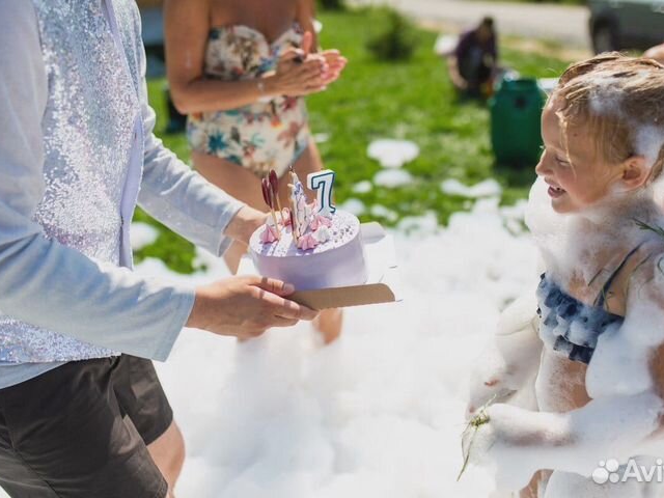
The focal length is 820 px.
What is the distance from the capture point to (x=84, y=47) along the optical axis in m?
1.62

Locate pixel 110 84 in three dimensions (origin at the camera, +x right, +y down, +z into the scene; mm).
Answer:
(-459, -341, 1704)

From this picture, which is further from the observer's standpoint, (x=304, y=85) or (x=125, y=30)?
(x=304, y=85)

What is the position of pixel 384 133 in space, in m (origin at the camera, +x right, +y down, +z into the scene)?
(0.40, -0.89, 6.32)

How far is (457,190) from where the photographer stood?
504 centimetres

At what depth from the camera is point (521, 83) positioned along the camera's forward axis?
5583mm

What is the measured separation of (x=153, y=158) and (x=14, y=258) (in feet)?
2.58

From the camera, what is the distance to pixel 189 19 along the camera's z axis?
2856mm

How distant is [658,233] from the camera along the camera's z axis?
5.18 feet

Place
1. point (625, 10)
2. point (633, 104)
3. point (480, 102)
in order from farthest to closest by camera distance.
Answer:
1. point (625, 10)
2. point (480, 102)
3. point (633, 104)

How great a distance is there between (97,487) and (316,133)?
16.2 feet

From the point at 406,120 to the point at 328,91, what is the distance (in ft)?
4.75

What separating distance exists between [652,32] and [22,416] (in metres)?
7.85

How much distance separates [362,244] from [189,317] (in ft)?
1.72

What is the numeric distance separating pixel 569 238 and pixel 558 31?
1162cm

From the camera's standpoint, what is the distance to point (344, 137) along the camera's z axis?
6247 millimetres

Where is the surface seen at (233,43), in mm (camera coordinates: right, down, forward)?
(-353, -743, 2965)

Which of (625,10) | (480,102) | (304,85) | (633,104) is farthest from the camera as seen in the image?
(625,10)

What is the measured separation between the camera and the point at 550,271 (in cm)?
180

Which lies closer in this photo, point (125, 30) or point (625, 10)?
point (125, 30)

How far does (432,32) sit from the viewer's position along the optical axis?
11.9 metres

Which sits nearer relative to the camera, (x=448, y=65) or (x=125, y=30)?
(x=125, y=30)

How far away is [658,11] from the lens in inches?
314
